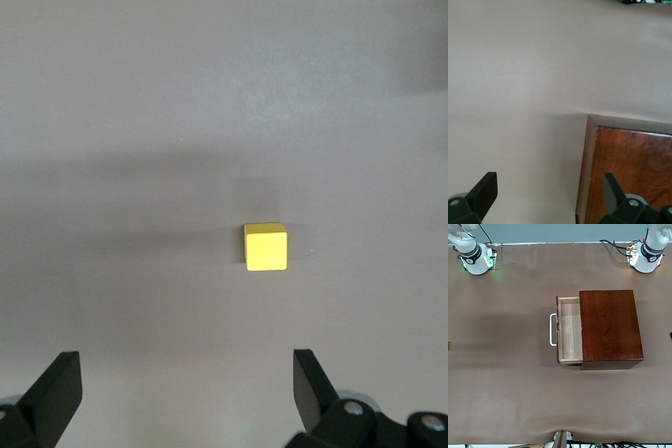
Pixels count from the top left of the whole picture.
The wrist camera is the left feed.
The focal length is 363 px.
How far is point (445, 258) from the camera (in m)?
0.49
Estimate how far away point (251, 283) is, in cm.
51.1
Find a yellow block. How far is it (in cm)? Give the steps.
Position in the image: (265, 248)
Edges: (264, 224), (267, 271)
Apparent span = √((267 − 264)² + (271 − 224)²) = 47 px
True span ≈ 6.2 cm
Depth = focal length × true span / apparent span = 363 × 6.2 / 47 = 47.9 cm
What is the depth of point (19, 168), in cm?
48.0
